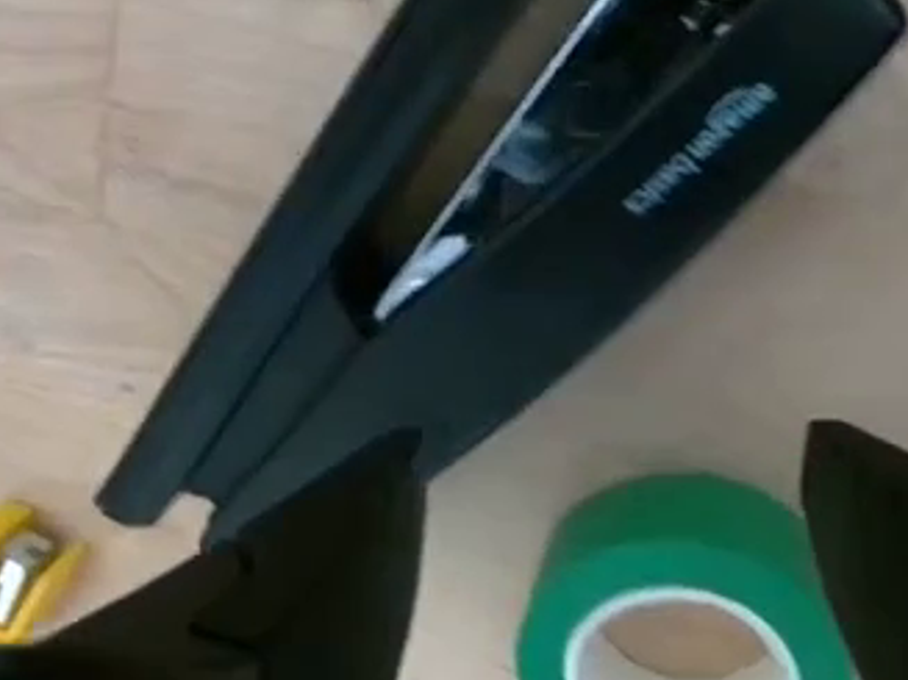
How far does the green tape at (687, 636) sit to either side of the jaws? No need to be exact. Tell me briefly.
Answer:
That's 2 cm right.
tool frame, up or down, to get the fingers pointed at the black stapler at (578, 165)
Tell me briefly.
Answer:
Move the gripper up.
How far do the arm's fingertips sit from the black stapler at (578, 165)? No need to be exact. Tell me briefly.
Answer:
My estimate: 4 cm.
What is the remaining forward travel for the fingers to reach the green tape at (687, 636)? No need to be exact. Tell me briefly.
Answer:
The green tape at (687, 636) is 6 cm ahead.
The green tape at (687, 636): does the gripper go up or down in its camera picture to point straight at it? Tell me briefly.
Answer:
I'd say down.
